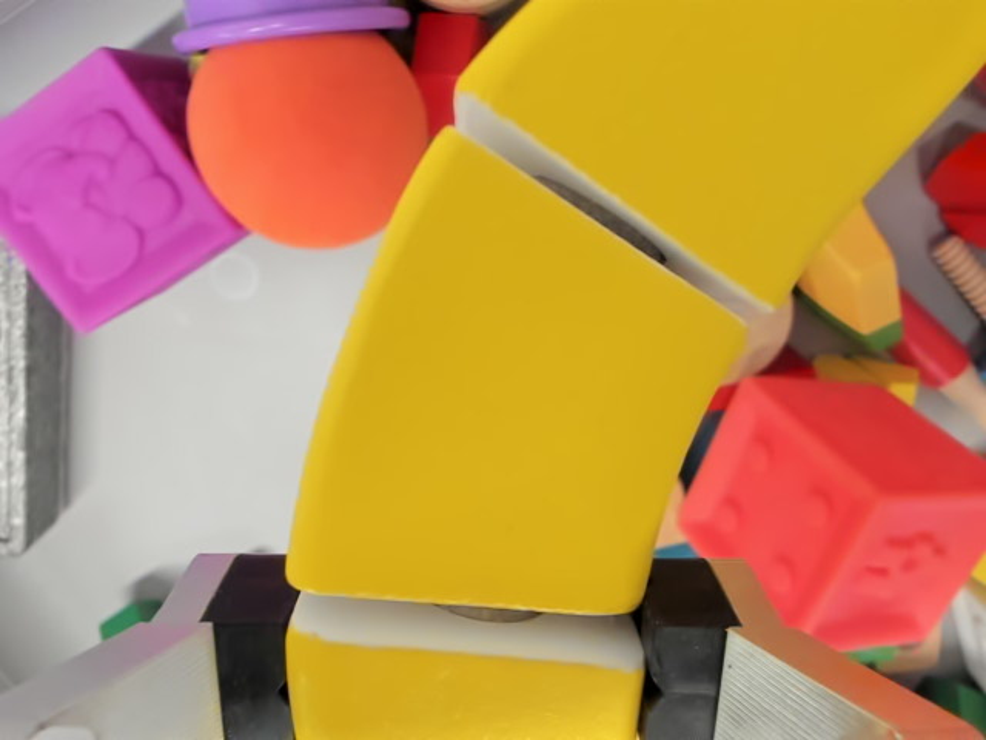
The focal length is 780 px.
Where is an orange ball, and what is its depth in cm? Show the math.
Position in the image: (305, 137)
Edges: (191, 152), (428, 132)
Span in pixels = sqrt((428 - 191)**2 + (152 - 132)**2) = 238 px
True span ~ 5.8 cm
Depth = focal length * true span / span in pixels = 780 * 5.8 / 238 = 19.0 cm
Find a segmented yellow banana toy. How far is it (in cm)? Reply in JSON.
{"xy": [523, 387], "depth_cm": 8.5}
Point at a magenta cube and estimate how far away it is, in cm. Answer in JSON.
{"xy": [99, 185], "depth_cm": 20.5}
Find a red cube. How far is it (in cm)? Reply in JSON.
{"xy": [840, 503], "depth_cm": 19.1}
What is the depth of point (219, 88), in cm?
18.3
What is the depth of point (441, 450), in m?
0.087
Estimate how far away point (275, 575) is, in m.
0.106
